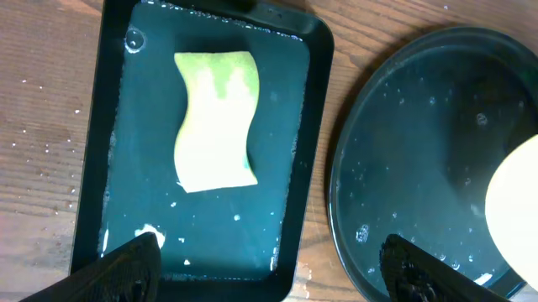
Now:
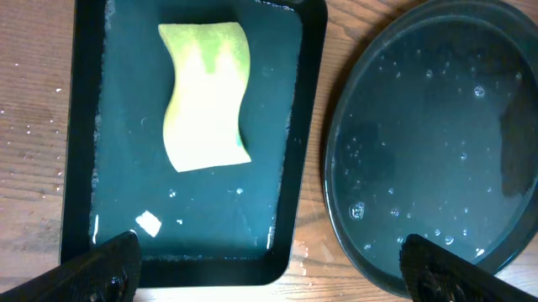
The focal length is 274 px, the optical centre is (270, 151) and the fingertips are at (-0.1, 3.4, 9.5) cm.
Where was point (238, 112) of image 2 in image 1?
[247, 136]
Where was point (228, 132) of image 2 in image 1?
[235, 155]
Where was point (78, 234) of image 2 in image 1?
[87, 250]
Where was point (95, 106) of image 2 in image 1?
[111, 127]
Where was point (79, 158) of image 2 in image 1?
[94, 174]
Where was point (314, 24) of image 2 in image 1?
[321, 53]
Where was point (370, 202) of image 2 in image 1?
[374, 225]
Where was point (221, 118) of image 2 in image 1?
[229, 142]
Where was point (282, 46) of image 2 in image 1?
[289, 73]
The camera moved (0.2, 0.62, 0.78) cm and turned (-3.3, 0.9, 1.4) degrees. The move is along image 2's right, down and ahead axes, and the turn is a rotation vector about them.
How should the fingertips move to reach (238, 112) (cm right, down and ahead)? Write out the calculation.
Same point in image 1: (247, 136)
Lens distortion: small
With the camera's turn undone = (247, 136) rotated by (3.3, -0.9, -1.4) degrees = (242, 121)
Shift in y = 121 − 112 = 9 px, too small to triangulate
Depth by eye ≈ 26.0 cm
Right of the camera = (x − centre x) × depth ÷ focal length = (238 − 270) × 26.0 ÷ 274 = -3.0 cm
Down from the camera = (y − centre y) × depth ÷ focal length = (112 − 151) × 26.0 ÷ 274 = -3.7 cm
From the fingertips = (right, down, depth) − fingertips = (-3.0, -3.7, 26.0) − (-0.1, 3.4, 9.5) = (-2.9, -7.1, 16.5) cm
Would the fingertips close on that exact spot? no
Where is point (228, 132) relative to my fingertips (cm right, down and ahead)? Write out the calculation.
Same point in image 1: (235, 155)
Lens distortion: small
With the camera's turn undone = (235, 155) rotated by (3.3, -0.9, -1.4) degrees = (231, 140)
Shift in y = 140 − 132 = 8 px, too small to triangulate
Depth by eye ≈ 23.2 cm
Right of the camera = (x − centre x) × depth ÷ focal length = (228 − 270) × 23.2 ÷ 274 = -3.6 cm
Down from the camera = (y − centre y) × depth ÷ focal length = (132 − 151) × 23.2 ÷ 274 = -1.6 cm
From the fingertips = (right, down, depth) − fingertips = (-3.6, -1.6, 23.2) − (-0.1, 3.4, 9.5) = (-3.5, -5.0, 13.7) cm
Would the fingertips close on that exact spot? no
